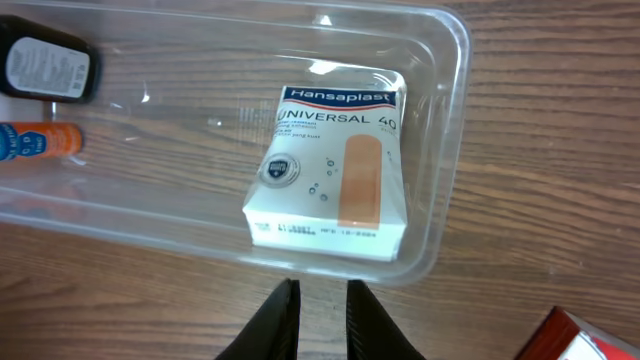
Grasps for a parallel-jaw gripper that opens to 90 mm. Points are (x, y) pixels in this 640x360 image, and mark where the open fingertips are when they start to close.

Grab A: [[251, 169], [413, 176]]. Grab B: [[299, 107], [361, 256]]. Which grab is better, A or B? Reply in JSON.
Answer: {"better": "A", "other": "finger_hits_object"}

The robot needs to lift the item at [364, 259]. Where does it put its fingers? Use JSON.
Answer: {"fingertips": [[250, 170], [413, 175]]}

